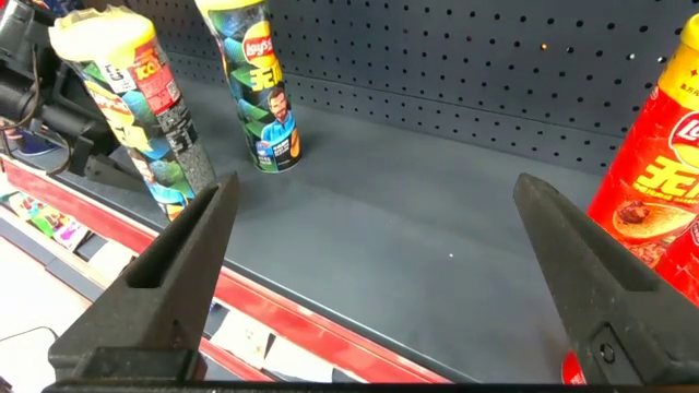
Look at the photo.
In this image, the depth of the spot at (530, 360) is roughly 27.1 cm.
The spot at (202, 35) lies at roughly 58.4 cm from the camera.
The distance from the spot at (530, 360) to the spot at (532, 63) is 29.1 cm.
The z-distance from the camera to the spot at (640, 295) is 7.7 cm.
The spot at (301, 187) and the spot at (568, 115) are 31.0 cm apart.
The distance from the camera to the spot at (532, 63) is 37.9 cm.
